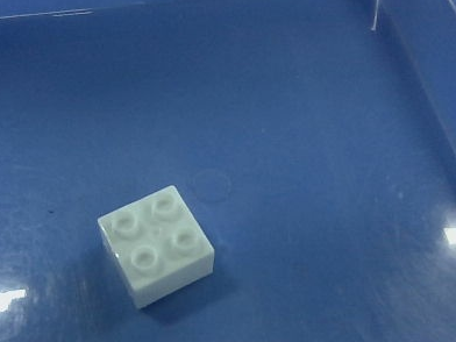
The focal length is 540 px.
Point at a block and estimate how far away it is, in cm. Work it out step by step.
Pixel: (161, 251)
Edges: (136, 202), (179, 287)
Span in the image = √((179 − 136)² + (287 − 202)²) = 95 px
Physical span ≈ 3.5 cm
Depth = focal length × physical span / span in the image = 540 × 3.5 / 95 = 19.9 cm
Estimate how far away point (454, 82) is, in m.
0.237
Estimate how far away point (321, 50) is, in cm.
26.6
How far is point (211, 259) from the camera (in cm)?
19.6
